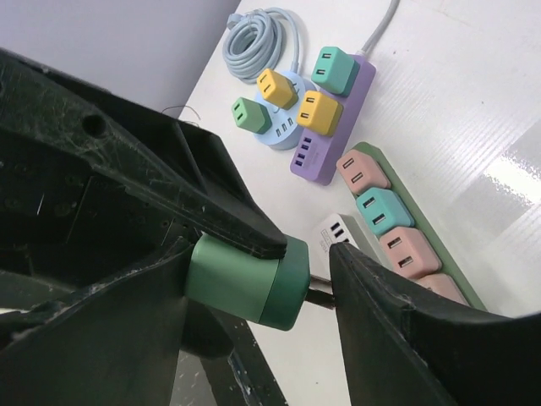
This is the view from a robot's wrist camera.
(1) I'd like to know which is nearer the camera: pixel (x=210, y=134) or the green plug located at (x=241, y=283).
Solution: That's the green plug located at (x=241, y=283).
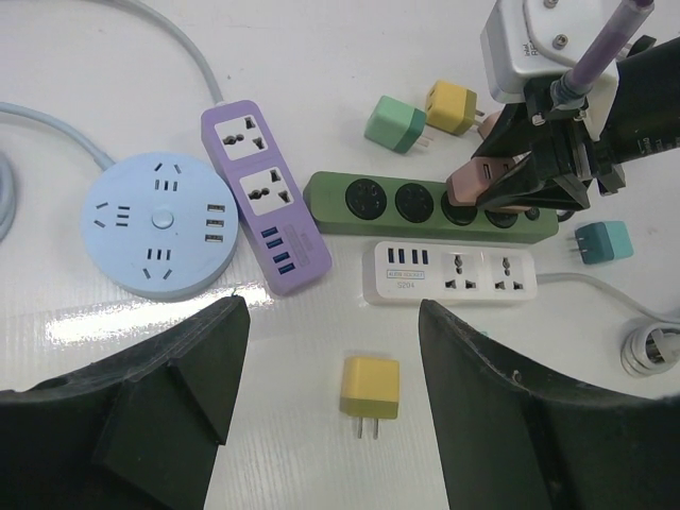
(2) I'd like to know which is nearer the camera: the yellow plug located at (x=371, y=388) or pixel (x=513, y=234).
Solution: That's the yellow plug located at (x=371, y=388).
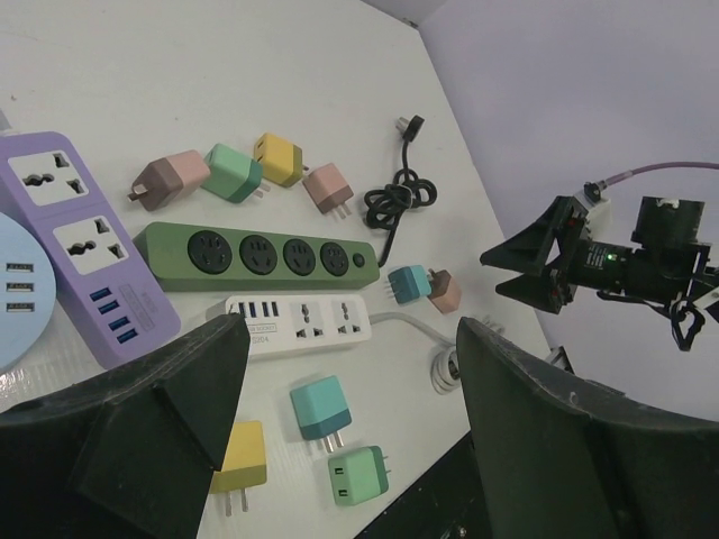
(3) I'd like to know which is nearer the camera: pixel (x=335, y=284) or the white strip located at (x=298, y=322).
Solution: That's the white strip located at (x=298, y=322).
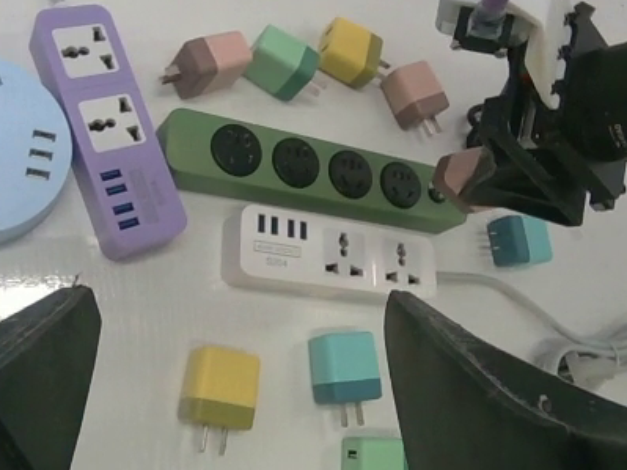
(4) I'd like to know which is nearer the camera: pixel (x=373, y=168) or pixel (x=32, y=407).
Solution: That's pixel (x=32, y=407).
